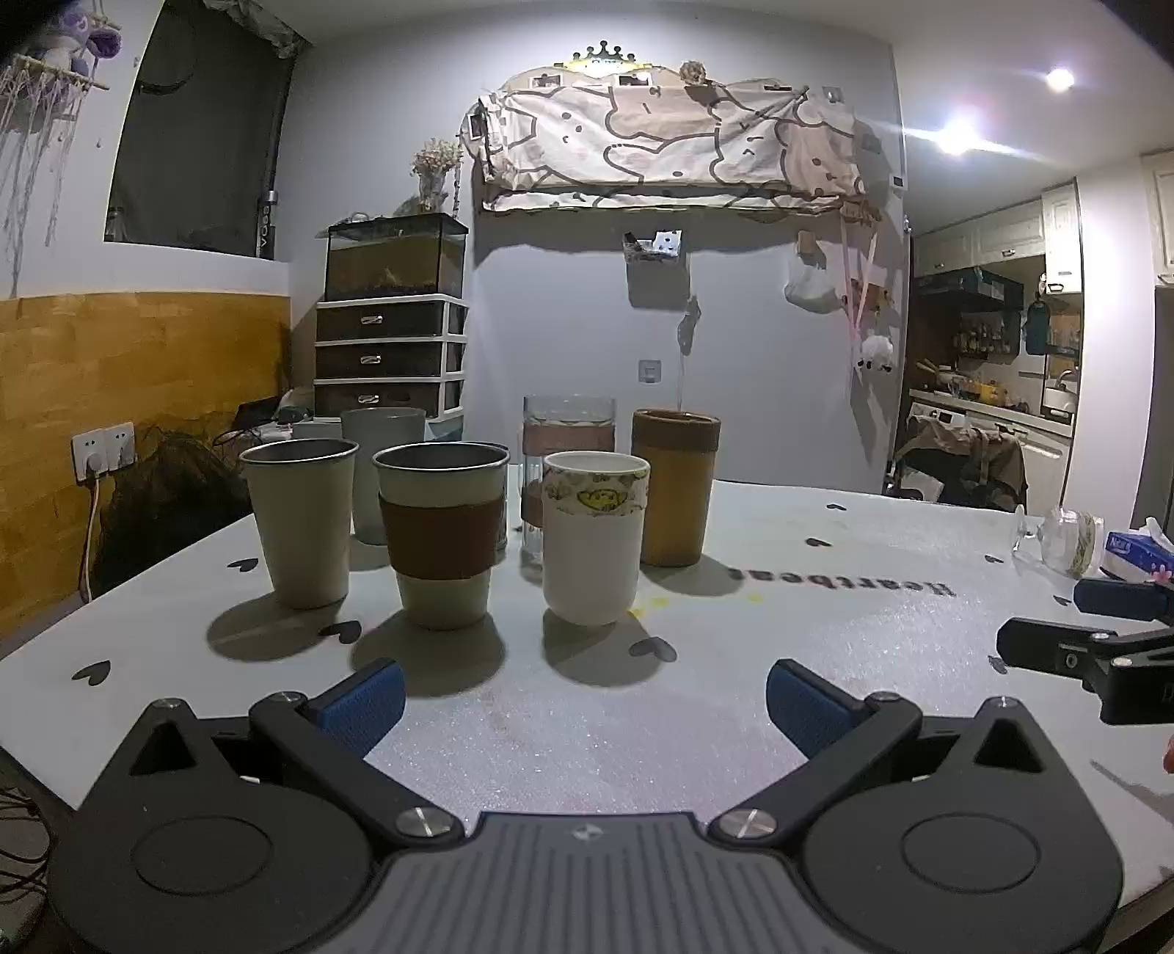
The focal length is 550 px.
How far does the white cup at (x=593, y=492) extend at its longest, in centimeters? 11.3
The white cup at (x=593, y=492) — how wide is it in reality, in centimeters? 5.9
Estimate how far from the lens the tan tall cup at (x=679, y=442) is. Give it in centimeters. 42.0
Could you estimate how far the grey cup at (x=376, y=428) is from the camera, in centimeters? 43.3
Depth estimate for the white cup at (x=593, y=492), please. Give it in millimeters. 312
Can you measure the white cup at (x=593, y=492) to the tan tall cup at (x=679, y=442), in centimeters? 13.6
